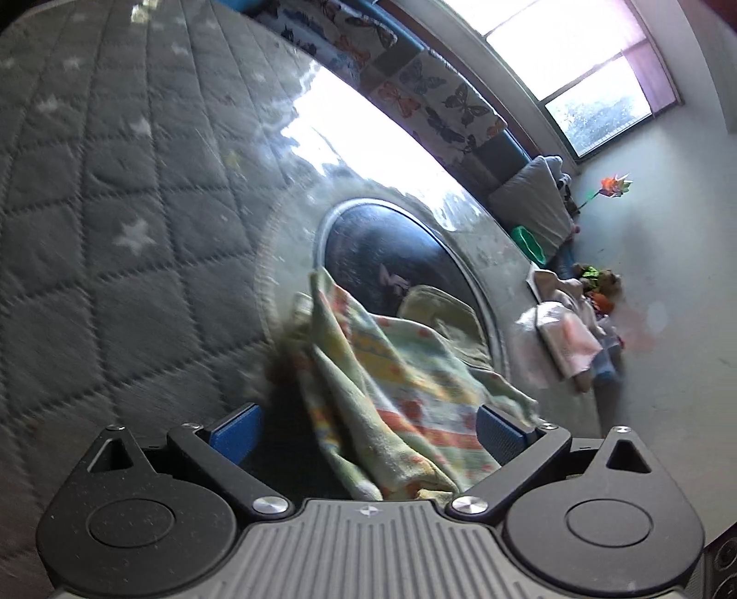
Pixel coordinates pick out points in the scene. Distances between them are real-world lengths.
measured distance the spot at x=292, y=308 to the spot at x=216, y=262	55 mm
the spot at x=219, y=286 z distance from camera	179 mm
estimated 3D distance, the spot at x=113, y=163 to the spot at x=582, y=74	3139 mm
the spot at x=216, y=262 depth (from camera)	183 mm
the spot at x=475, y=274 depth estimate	423 mm
